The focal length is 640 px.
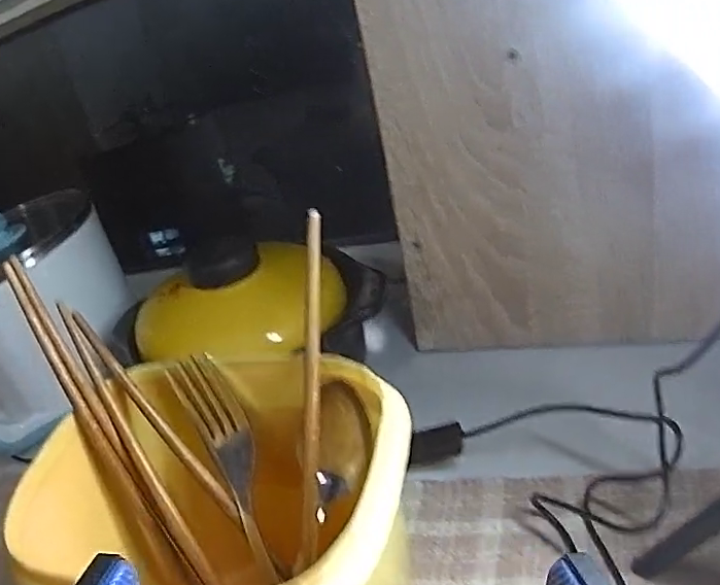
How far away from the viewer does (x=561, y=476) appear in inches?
13.26

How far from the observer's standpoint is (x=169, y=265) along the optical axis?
0.632 m

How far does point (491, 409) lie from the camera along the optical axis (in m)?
0.399

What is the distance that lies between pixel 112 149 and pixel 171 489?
41.4cm

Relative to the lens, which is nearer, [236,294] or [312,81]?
[236,294]

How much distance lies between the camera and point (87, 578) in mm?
95

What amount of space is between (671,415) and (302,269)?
0.255 meters

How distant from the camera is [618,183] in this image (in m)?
0.380

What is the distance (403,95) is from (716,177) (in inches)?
8.16

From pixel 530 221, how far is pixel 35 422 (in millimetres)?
400

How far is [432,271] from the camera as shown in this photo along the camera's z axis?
0.436 meters

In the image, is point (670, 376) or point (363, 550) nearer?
point (363, 550)

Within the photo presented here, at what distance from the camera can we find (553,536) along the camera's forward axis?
0.304 m

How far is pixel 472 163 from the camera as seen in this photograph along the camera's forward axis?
397 millimetres

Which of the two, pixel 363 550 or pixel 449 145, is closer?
pixel 363 550

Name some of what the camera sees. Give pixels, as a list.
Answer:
- cable (661, 416)

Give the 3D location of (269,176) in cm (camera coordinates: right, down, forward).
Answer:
(-8.0, -10.5, 55.9)

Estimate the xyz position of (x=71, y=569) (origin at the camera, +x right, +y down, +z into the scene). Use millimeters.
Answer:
(-113, 104, 211)
